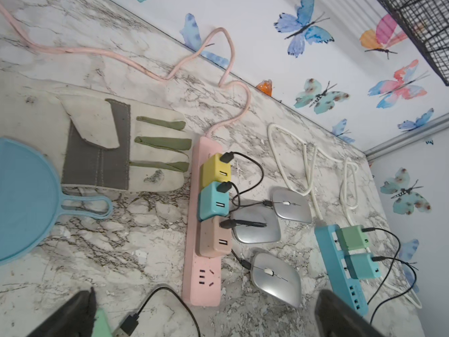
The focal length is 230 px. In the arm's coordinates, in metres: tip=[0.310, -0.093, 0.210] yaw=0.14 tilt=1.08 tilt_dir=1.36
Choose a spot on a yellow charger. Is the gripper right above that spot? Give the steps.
Yellow charger: at (214, 170)
Going straight down, the gripper lands at: (101, 302)
Offset right in the image ≈ 0.098 m
Offset up in the image ≈ 0.145 m
Image right, in the arm's axes = (cos(yaw), sin(yaw)) = (cos(0.14), sin(0.14)) = (0.990, 0.140)
Image up, in the arm's axes = (-sin(yaw), cos(yaw)) = (-0.140, 0.990)
Move = offset right × image right + offset up × image up = 0.098 × (0.990, 0.140) + 0.145 × (-0.140, 0.990) = (0.077, 0.157) m
New position = tip + move = (0.310, -0.093) + (0.077, 0.157) = (0.387, 0.064) m
Distance to move = √(0.077² + 0.157²) = 0.175 m
Lined up (within 0.02 m)? 0.175 ≥ 0.02, so no
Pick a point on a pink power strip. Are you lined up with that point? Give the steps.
Pink power strip: at (201, 279)
Going straight down, the gripper lands at: (101, 302)
Offset right in the image ≈ 0.107 m
Offset up in the image ≈ 0.024 m
Image right, in the arm's axes = (cos(yaw), sin(yaw)) = (cos(0.14), sin(0.14)) = (0.990, 0.140)
Image up, in the arm's axes = (-sin(yaw), cos(yaw)) = (-0.140, 0.990)
Move = offset right × image right + offset up × image up = 0.107 × (0.990, 0.140) + 0.024 × (-0.140, 0.990) = (0.103, 0.039) m
New position = tip + move = (0.310, -0.093) + (0.103, 0.039) = (0.413, -0.054) m
Distance to move = √(0.103² + 0.039²) = 0.110 m
Lined up (within 0.02 m)? 0.110 ≥ 0.02, so no
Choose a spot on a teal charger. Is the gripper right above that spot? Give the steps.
Teal charger: at (214, 195)
Going straight down, the gripper lands at: (101, 302)
Offset right in the image ≈ 0.096 m
Offset up in the image ≈ 0.110 m
Image right, in the arm's axes = (cos(yaw), sin(yaw)) = (cos(0.14), sin(0.14)) = (0.990, 0.140)
Image up, in the arm's axes = (-sin(yaw), cos(yaw)) = (-0.140, 0.990)
Move = offset right × image right + offset up × image up = 0.096 × (0.990, 0.140) + 0.110 × (-0.140, 0.990) = (0.080, 0.122) m
New position = tip + move = (0.310, -0.093) + (0.080, 0.122) = (0.390, 0.029) m
Distance to move = √(0.080² + 0.122²) = 0.146 m
Lined up (within 0.02 m)? 0.146 ≥ 0.02, so no
